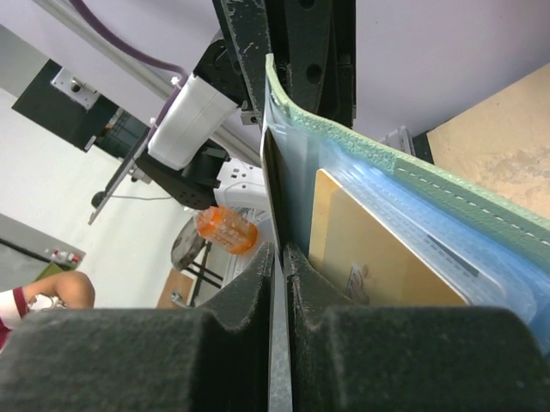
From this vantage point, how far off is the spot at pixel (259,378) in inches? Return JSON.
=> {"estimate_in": 2.7}
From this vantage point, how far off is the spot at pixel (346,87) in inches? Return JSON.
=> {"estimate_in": 8.0}
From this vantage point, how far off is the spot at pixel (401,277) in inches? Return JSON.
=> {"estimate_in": 3.5}
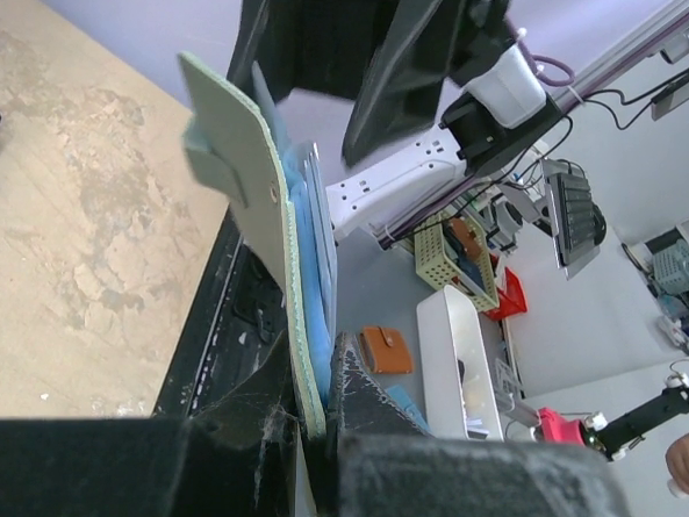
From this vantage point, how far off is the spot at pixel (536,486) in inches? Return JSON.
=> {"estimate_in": 1.2}
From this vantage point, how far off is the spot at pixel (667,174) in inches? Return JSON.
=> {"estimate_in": 101.9}
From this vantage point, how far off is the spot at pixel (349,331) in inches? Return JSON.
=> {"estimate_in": 29.2}
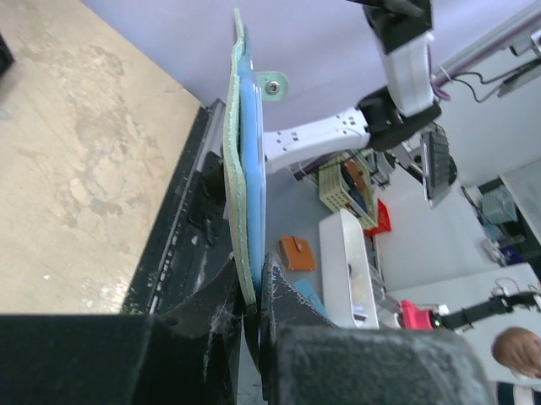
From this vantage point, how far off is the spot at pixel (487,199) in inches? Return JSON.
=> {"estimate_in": 111.1}
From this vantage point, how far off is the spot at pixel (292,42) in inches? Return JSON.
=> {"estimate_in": 28.2}
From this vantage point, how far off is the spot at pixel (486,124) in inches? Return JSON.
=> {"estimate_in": 97.3}
